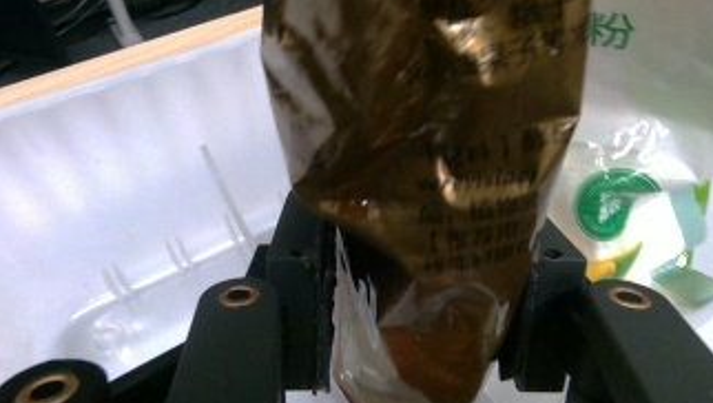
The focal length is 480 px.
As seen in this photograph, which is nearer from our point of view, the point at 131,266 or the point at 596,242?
the point at 596,242

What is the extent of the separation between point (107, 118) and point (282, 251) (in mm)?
108

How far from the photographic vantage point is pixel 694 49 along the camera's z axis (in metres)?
0.107

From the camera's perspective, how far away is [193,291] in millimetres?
199

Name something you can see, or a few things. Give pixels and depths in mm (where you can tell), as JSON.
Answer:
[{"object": "gold bag", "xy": [435, 122]}, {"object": "tub", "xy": [56, 189], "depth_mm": 157}, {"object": "green bag", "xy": [667, 89], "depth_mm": 118}]

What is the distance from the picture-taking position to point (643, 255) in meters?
0.148

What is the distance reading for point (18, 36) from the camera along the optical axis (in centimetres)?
118.6

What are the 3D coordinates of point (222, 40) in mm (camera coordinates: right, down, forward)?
(-45, -55, 162)

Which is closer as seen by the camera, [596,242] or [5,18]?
[596,242]

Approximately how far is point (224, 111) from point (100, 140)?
0.042 metres

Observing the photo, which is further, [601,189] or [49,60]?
[49,60]

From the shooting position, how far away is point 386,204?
6.3cm

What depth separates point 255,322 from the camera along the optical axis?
2.55 inches

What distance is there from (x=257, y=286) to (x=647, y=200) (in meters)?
0.128

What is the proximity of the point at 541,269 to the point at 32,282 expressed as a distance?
174 millimetres

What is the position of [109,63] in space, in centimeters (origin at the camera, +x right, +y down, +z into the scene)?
(-16.9, -9.5, 32.7)

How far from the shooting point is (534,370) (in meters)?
0.082

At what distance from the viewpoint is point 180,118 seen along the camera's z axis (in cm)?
16.6
